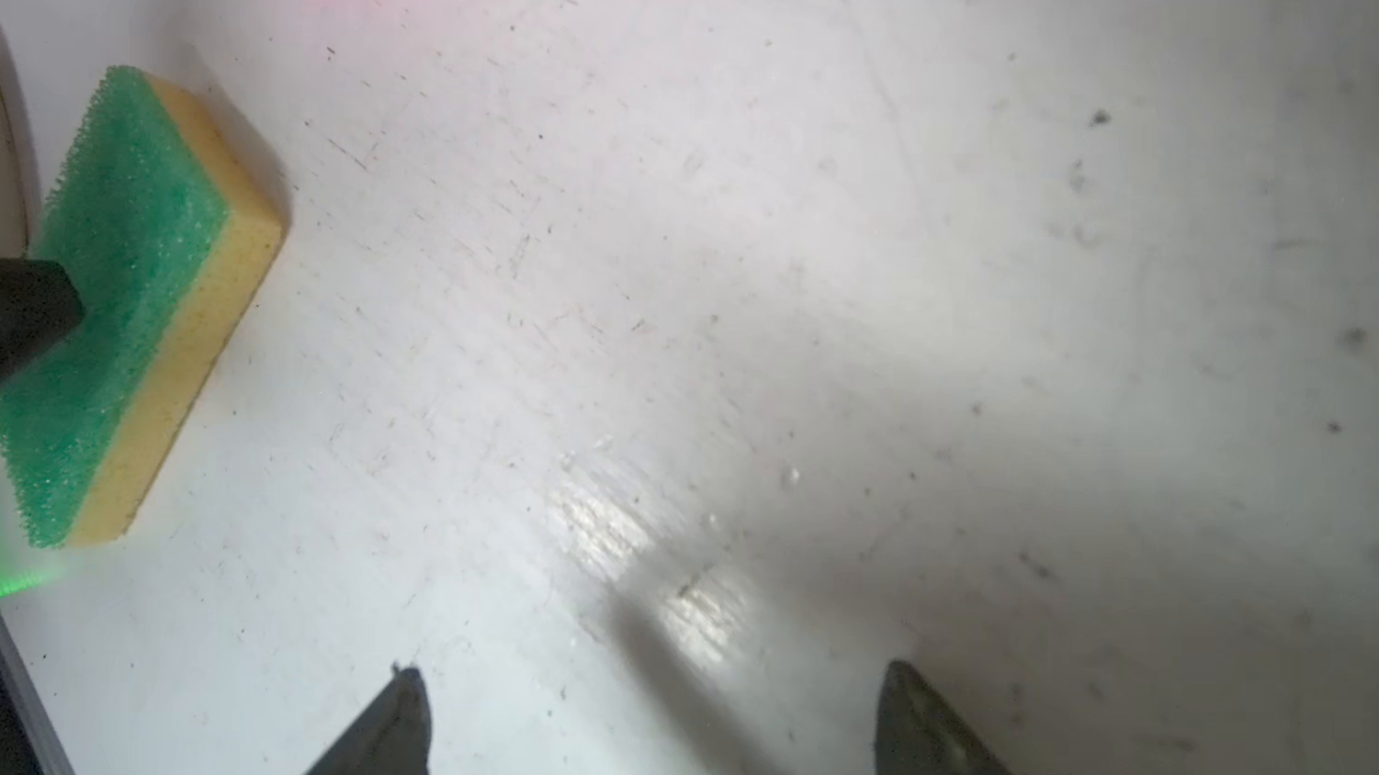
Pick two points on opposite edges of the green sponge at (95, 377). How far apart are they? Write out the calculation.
Real span ≈ 12.6 cm
Edge pixels: (27, 536), (209, 118)
Span in pixels = √((209 - 27)² + (536 - 118)²) = 456 px
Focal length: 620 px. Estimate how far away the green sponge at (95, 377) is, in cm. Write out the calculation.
Distance = focal length × real span / span in pixels = 620 × 12.6 / 456 = 17.1 cm
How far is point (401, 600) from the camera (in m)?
0.141
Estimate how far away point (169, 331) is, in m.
0.161
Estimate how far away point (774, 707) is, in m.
0.105
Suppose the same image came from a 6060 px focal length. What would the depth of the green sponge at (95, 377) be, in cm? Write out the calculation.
Distance = focal length × real span / span in pixels = 6060 × 12.6 / 456 = 167.4 cm
